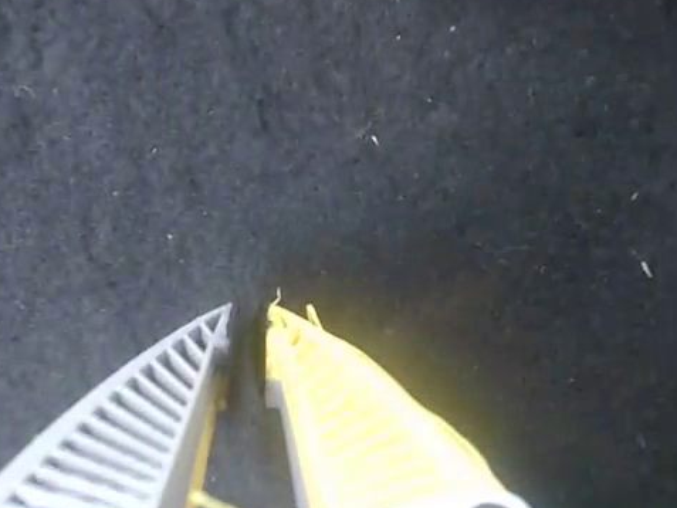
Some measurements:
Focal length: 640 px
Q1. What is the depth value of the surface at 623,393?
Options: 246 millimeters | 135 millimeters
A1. 135 millimeters

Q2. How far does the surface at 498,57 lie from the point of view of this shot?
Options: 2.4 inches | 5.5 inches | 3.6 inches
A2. 5.5 inches

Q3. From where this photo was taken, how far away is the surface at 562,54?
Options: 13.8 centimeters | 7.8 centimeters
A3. 13.8 centimeters

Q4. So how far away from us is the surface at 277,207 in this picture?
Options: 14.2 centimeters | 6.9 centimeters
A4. 14.2 centimeters

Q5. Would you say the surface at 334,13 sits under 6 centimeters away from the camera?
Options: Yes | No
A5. No

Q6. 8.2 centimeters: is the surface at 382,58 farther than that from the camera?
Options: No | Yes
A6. Yes

